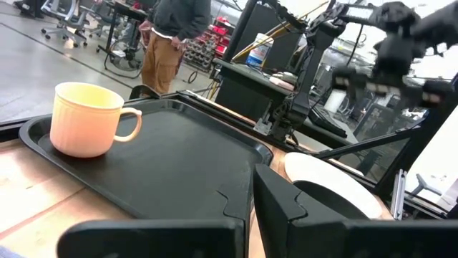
Measured sideways from the fingers, the position of the cup at pixel 86,117 is 20.6 cm left.
The off-center distance of the tray at pixel 179,158 from the gripper centerline is 11.7 cm left.
The remaining forward travel before the fingers are even with the cup at pixel 86,117 is 20.1 cm.
